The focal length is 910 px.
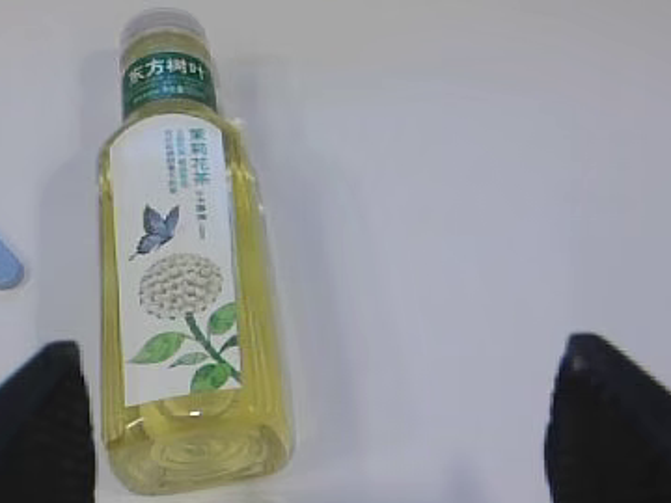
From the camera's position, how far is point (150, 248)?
0.320 meters

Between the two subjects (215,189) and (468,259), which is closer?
(215,189)

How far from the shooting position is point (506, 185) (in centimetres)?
41.5

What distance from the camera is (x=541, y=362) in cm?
36.9

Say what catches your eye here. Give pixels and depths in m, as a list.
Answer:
- yellow tea bottle [187,263]: 0.317 m

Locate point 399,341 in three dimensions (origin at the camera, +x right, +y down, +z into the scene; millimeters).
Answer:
(26, 36, 372)

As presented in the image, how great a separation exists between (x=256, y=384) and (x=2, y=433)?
208 millimetres

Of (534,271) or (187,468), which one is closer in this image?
(187,468)

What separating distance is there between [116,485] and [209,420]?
0.071 meters

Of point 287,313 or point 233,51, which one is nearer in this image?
point 287,313

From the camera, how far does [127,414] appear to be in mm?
291

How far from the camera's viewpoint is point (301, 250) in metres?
0.394

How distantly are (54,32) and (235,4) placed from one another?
3.69 inches

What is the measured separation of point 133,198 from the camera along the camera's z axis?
33.3 cm

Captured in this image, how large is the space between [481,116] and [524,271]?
87 mm

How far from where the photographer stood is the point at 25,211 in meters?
0.402

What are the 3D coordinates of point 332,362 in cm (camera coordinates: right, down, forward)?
(-0.1, 4.4, 36.7)

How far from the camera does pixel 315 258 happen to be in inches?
15.45
